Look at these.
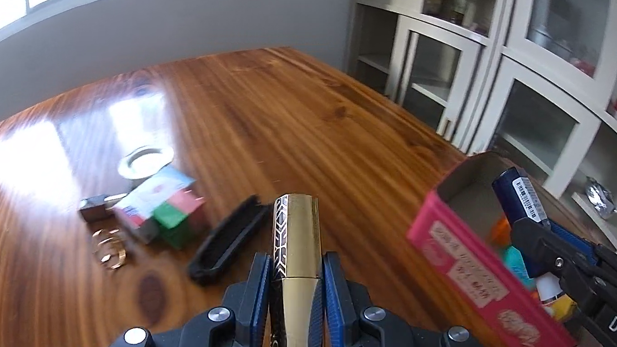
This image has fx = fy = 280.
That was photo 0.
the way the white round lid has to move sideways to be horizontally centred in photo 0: right.
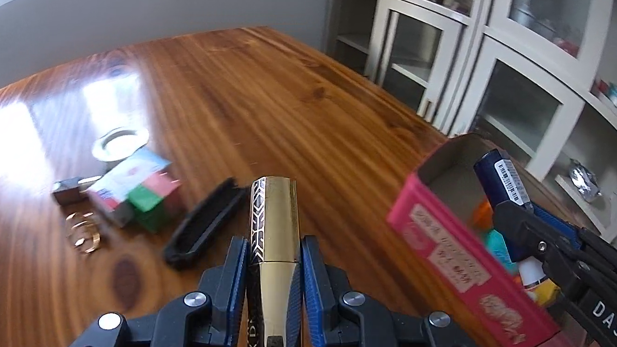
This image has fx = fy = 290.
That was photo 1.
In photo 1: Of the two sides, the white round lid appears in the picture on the left.
